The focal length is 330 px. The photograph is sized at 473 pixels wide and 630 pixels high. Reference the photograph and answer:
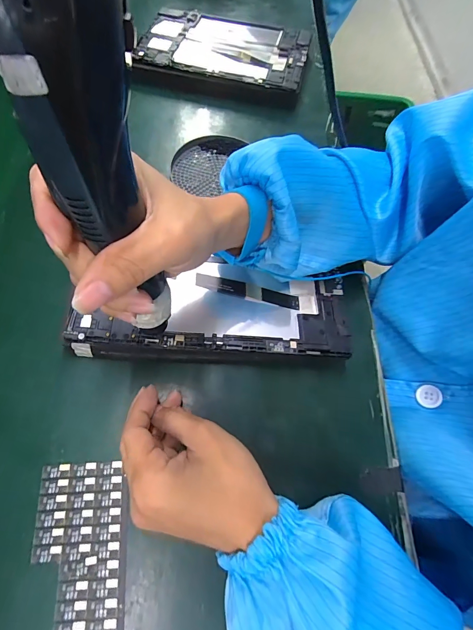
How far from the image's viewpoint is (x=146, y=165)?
0.547 feet

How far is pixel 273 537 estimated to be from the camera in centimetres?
19.7

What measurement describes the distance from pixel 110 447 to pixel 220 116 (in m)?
0.419

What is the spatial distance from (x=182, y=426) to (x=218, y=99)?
1.398 ft

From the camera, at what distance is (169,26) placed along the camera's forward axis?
0.443 m

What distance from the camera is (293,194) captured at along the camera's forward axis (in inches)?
9.68

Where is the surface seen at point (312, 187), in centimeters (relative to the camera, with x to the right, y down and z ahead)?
(5.3, -9.8, 24.8)

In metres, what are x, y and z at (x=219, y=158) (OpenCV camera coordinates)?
(-0.025, -0.193, 0.383)

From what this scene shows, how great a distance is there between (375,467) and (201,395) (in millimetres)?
148

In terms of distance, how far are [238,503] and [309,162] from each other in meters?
0.225

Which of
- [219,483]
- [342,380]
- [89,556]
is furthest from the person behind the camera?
[342,380]

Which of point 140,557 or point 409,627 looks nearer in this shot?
point 409,627

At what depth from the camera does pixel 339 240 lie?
0.931 feet

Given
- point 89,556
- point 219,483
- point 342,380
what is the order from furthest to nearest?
point 342,380
point 89,556
point 219,483

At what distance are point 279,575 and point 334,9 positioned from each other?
1.361m

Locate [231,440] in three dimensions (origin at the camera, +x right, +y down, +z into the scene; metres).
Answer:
(-0.008, 0.080, 0.224)

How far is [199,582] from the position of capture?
0.239 m

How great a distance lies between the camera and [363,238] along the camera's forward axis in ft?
0.945

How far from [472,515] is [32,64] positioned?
308mm

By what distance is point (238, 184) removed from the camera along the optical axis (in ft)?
0.785

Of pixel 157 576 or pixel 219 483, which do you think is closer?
pixel 219 483

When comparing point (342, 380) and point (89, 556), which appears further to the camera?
point (342, 380)

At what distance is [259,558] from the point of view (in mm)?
194
